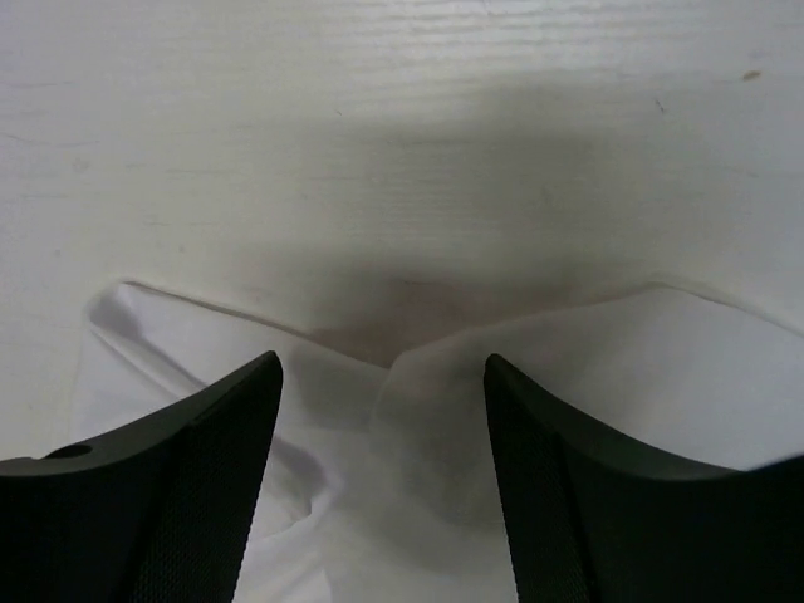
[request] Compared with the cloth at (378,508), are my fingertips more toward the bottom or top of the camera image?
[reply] top
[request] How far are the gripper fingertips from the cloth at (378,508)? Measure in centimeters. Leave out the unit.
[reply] 7.2
